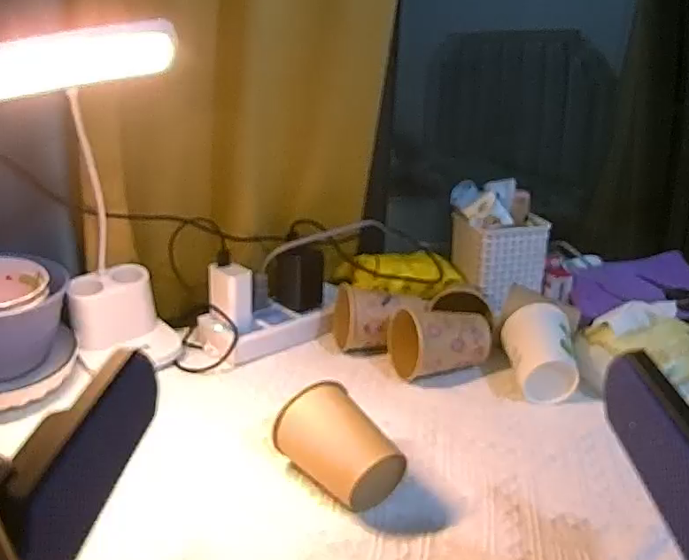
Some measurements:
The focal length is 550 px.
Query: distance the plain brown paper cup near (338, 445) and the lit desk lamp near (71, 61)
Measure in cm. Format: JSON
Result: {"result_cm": 31.7}
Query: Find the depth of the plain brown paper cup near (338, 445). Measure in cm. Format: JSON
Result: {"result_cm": 35.3}
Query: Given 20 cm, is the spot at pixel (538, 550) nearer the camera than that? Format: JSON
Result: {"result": false}
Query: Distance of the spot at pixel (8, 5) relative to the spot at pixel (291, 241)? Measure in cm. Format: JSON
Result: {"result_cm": 39.2}
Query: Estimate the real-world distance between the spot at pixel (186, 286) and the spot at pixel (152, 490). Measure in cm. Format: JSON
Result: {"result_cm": 26.5}
